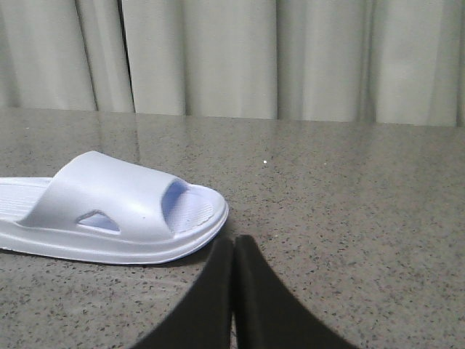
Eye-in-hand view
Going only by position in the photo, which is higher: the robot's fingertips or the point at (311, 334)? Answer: The robot's fingertips
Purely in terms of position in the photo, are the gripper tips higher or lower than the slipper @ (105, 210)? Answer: Lower
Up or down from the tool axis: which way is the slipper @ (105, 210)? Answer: Down
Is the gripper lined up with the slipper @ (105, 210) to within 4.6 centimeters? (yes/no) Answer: No
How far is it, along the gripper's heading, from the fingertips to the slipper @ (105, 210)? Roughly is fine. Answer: 0.13 meters
